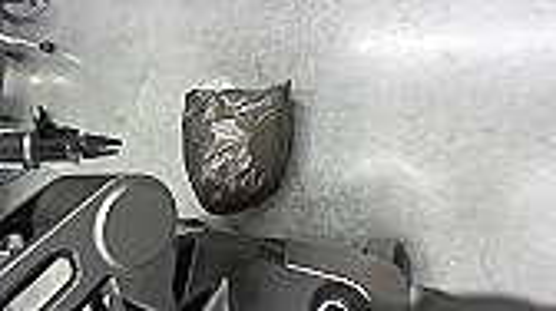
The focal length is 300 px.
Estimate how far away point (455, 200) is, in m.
0.605
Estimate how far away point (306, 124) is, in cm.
79.6
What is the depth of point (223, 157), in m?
0.687
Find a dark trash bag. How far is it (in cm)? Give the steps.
Position in the image: (239, 120)
Edge pixels: (235, 91), (243, 210)
Span in the image = sqrt((243 - 235)**2 + (210 - 91)**2) = 119 px
Actual span ~ 28.9 cm
Depth = focal length * actual span / span in the image = 300 * 28.9 / 119 = 72.9 cm
